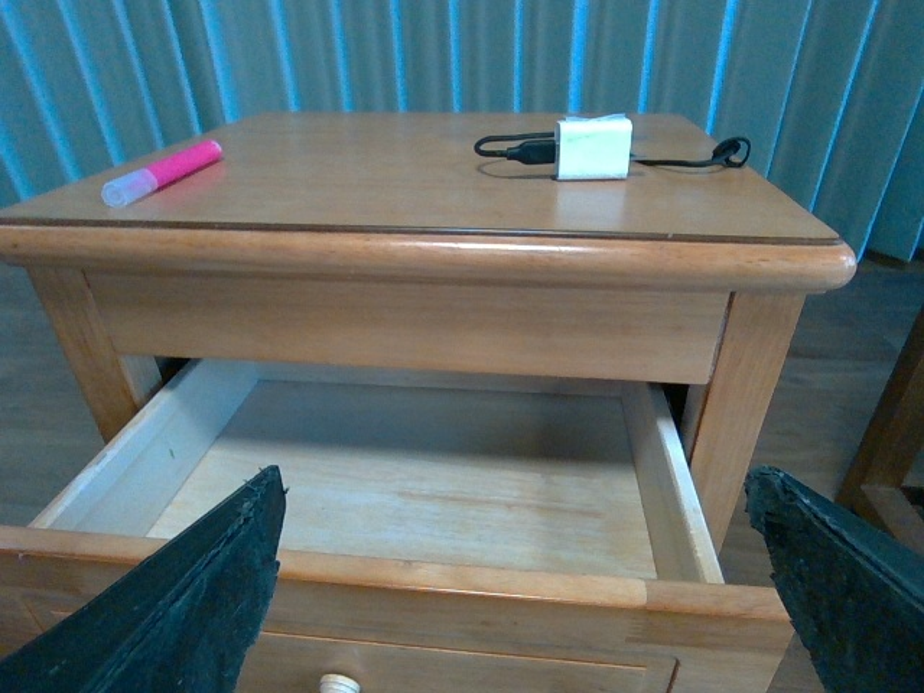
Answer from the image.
Along the camera's viewing axis, the pulled-out drawer at (x=657, y=464) is 36.7 cm out.
Relative to my fingers, the pulled-out drawer at (x=657, y=464) is on my right.
